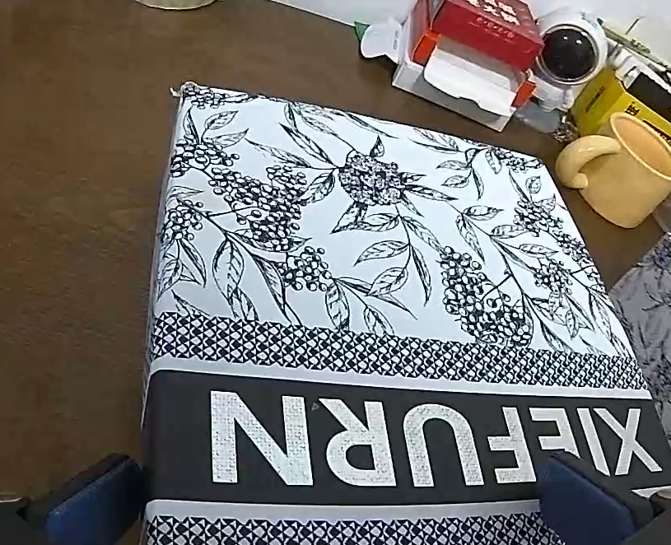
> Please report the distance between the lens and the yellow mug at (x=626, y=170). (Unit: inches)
Somewhere near 20.3 in.
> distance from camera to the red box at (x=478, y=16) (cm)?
I'd say 50.7 cm.
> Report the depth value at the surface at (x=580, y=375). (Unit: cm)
17.2 cm or so.
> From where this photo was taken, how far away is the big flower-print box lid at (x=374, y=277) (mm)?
About 172 mm.
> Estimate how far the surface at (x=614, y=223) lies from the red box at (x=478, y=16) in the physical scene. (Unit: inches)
I get 9.3 in.
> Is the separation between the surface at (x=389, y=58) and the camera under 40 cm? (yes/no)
No
